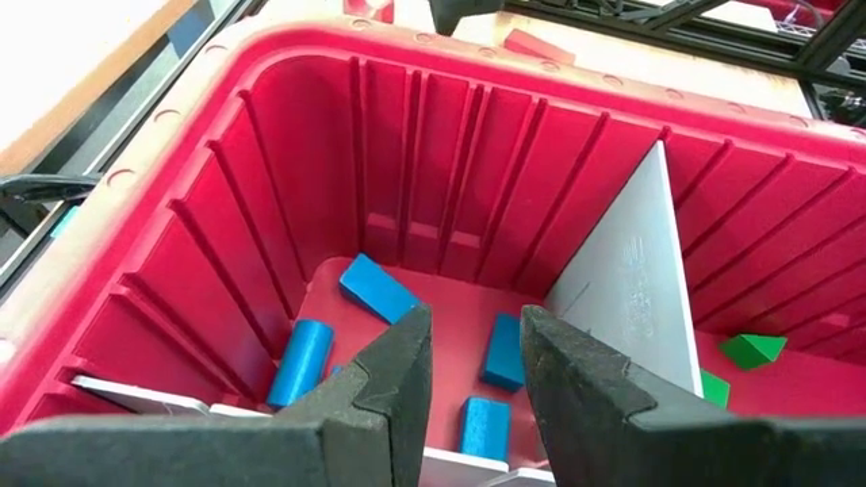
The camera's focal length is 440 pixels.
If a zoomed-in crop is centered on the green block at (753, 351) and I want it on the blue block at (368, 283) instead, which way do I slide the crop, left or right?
Left
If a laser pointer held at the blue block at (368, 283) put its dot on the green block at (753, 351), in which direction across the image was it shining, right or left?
Right
